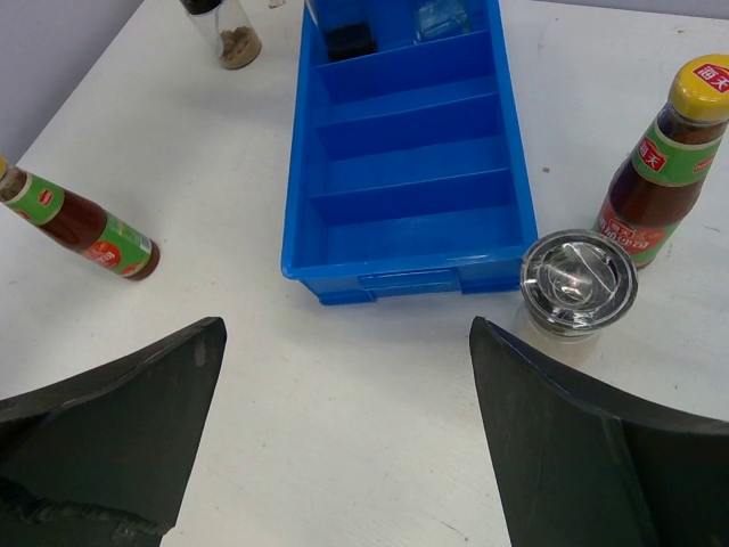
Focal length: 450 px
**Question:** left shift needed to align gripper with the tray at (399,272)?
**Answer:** nope

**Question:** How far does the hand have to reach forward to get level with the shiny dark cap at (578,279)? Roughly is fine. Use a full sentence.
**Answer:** The approach depth from the fingertips to the shiny dark cap at (578,279) is about 3 in.

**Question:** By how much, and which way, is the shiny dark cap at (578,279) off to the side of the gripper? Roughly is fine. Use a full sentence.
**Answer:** For the fingers to line up with the shiny dark cap at (578,279), the hand should shift 5 in to the right.

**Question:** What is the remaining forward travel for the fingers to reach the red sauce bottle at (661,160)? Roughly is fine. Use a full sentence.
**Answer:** The gripper's remaining advance to be level with the red sauce bottle at (661,160) is 5 in.

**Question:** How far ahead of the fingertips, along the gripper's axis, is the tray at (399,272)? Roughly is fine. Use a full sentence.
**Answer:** The fingertips would draw even with the tray at (399,272) after a forward move of 6 in.

